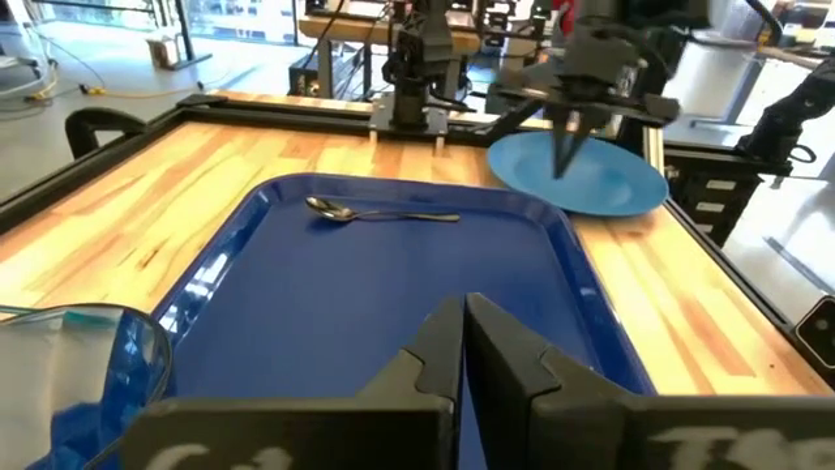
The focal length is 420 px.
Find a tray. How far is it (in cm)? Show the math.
Position in the image: (305, 293)
Edge pixels: (172, 288), (597, 283)
Size in the image = sqrt((597 - 172)^2 + (288 - 283)^2) = 425 px
Actual size: about 35.1 cm
Depth = focal length * actual size / size in the image = 420 * 35.1 / 425 = 34.7 cm
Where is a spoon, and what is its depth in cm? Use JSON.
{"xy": [326, 208], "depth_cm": 46.5}
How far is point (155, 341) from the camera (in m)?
0.18
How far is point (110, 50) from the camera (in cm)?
402.0
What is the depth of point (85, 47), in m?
4.00
